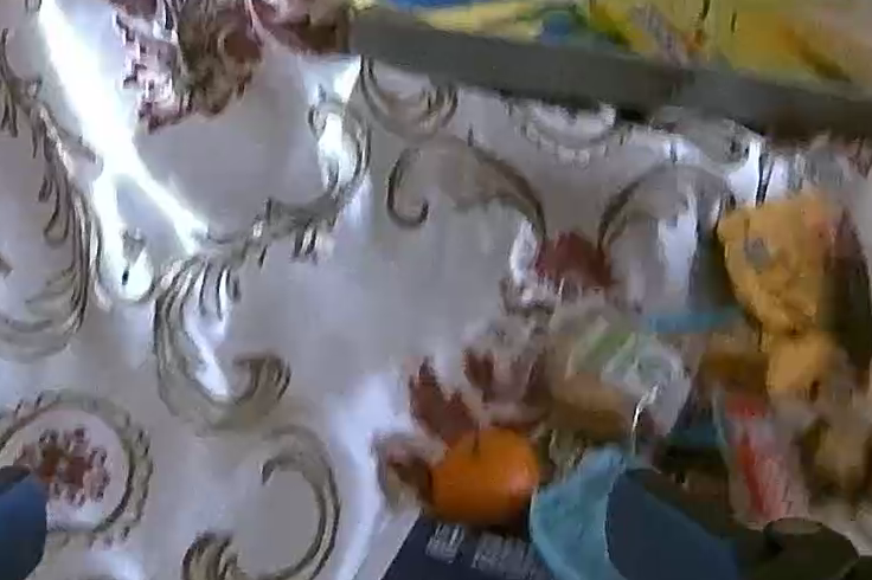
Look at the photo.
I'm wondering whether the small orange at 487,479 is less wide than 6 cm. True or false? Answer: True
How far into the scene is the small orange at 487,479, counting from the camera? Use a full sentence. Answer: The camera sees the small orange at 487,479 at a depth of 0.294 m.
